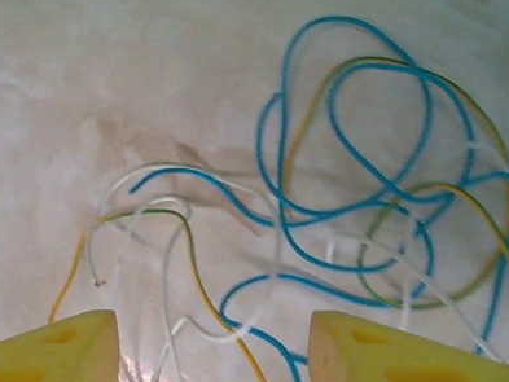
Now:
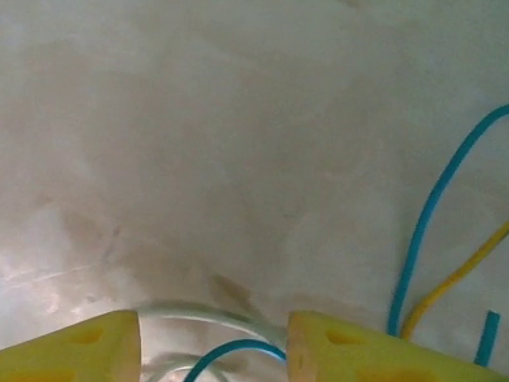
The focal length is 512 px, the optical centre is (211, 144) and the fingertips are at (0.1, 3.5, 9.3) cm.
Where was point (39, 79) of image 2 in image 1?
[85, 51]
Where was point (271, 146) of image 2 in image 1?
[203, 67]
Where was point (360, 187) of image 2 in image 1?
[252, 80]
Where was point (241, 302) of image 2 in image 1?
[194, 157]
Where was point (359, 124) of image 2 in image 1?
[247, 47]
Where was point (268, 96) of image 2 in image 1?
[199, 40]
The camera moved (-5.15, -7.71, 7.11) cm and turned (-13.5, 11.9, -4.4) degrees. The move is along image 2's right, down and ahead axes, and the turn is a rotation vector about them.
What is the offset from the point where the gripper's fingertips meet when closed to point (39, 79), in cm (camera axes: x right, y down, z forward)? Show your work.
In image 1: (85, 51)
Lens distortion: small
Corrected for the turn = (85, 51) rotated by (13.5, -11.9, 4.4) degrees = (-38, -111)
Shift in y = -111 - 79 = -190 px
Pixels from centre = -111 - 144 = -255 px
Depth = (focal length * move down - pixels from centre * move ahead) / shift = (512 * (-7.71) - (-255) * 7.11) / (-190) = (-3947.52 - (-1813.05)) / (-190) = -2134.47 / (-190) = 11.2 cm
Right of the camera = (x - centre x) * depth / focal length = (39 - 211) * 11.2 / 512 = -3.8 cm
Down from the camera = (y - centre y) * depth / focal length = (79 - 144) * 11.2 / 512 = -1.4 cm
From the fingertips = (right, down, depth) - fingertips = (-3.8, -1.4, 11.2) - (0.1, 3.5, 9.3) = (-3.9, -4.9, 1.9) cm
Would the fingertips close on that exact spot? no
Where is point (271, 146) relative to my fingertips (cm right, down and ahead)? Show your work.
In image 1: (203, 67)
Lens distortion: small
Corrected for the turn = (203, 67) rotated by (13.5, -11.9, 4.4) degrees = (102, -72)
Shift in y = -72 - 146 = -218 px
Pixels from centre = -72 - 144 = -216 px
Depth = (focal length * move down - pixels from centre * move ahead) / shift = (512 * (-7.71) - (-216) * 7.11) / (-218) = (-3947.52 - (-1535.76)) / (-218) = -2411.76 / (-218) = 11.1 cm
Right of the camera = (x - centre x) * depth / focal length = (271 - 211) * 11.1 / 512 = 1.3 cm
Down from the camera = (y - centre y) * depth / focal length = (146 - 144) * 11.1 / 512 = 0.0 cm
From the fingertips = (right, down, depth) - fingertips = (1.3, 0.0, 11.1) - (0.1, 3.5, 9.3) = (1.2, -3.5, 1.8) cm
Would the fingertips close on that exact spot? no
